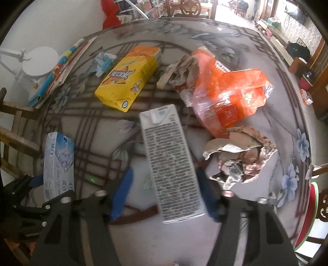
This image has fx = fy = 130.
Prompt: From this photo, how wide is the milk carton at pixel column 169, row 161, in centimetres? Round it. Tell me briefly.
Response: About 4 centimeters across.

Prompt: Quick one: depth of the milk carton at pixel column 169, row 161, in centimetres? Round it. Tell me briefly.
Response: The camera is 11 centimeters from the milk carton at pixel column 169, row 161.

